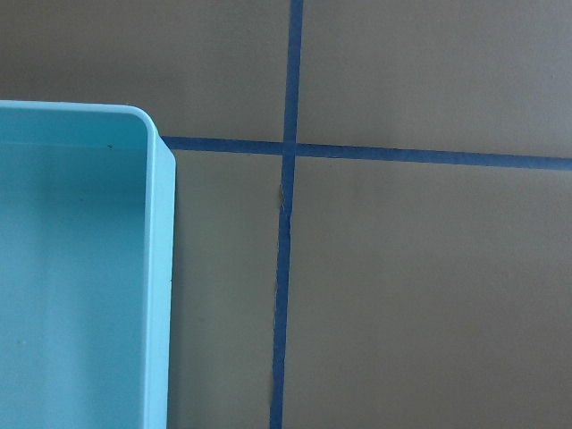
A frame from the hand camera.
In three-dimensional space, how far apart are the surface at [129, 273] and the surface at [424, 400]? (Unit: inches) No need to be exact. Reply in plain English.
They're about 10 inches apart.
Depth estimate for the surface at [69, 32], please. (Unit: inches) No need to be exact. Reply in plain English.
I'd say 13 inches.
Find the depth of the surface at [129, 273]. (Unit: inches) No need to be exact. Reply in plain English.
13 inches from the camera.
Can you measure the surface at [69, 32] to the surface at [332, 398]? (Unit: inches) No need to be exact. Reply in plain English.
Straight line: 14 inches.
Guess how far the surface at [553, 193] is from the lens. (Unit: inches) No need to be exact. Reply in plain English.
It's roughly 14 inches from the lens.
How far does the surface at [138, 36] sit from the surface at [553, 193]? (Unit: inches) No need to be exact. Reply in plain English.
Best guess: 14 inches.
Checking: how far is the surface at [424, 400] from my camera right now? (Unit: inches) No need to be exact. Reply in plain English.
The depth is 14 inches.
Say the depth of the surface at [332, 398]. (Unit: inches) No need to be exact. Reply in plain English.
Roughly 13 inches from the viewpoint.
